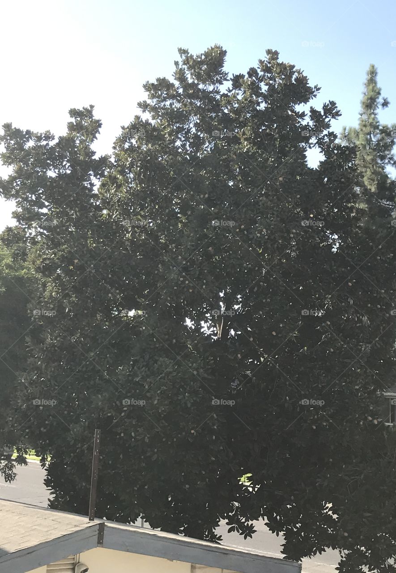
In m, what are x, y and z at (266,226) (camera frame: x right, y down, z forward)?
(1.32, -1.15, 10.56)

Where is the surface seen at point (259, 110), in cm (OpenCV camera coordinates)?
(140, -398, 1245)

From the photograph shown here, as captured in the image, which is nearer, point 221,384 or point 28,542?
point 28,542

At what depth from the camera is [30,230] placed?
12.3m

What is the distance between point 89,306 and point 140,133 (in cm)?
411

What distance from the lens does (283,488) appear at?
10.7m

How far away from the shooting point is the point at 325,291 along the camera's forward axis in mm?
11250

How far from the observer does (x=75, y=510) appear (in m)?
11.5

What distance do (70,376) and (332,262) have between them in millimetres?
5780

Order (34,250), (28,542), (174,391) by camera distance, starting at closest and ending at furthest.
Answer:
(28,542) → (174,391) → (34,250)

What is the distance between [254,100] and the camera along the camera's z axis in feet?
41.1

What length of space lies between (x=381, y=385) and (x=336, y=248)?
305 centimetres

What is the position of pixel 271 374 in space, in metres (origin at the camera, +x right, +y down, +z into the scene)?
(1.51, 1.79, 11.24)

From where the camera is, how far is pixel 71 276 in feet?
37.6

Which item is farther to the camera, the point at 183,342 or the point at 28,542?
the point at 183,342

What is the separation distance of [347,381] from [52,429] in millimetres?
5901

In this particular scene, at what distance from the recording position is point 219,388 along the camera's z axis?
35.9ft

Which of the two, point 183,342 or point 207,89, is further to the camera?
point 207,89

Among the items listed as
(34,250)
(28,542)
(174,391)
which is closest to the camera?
(28,542)

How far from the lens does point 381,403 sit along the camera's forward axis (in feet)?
35.8

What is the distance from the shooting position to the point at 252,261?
10.9 meters

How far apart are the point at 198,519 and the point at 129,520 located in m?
1.56

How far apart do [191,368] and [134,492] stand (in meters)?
2.59
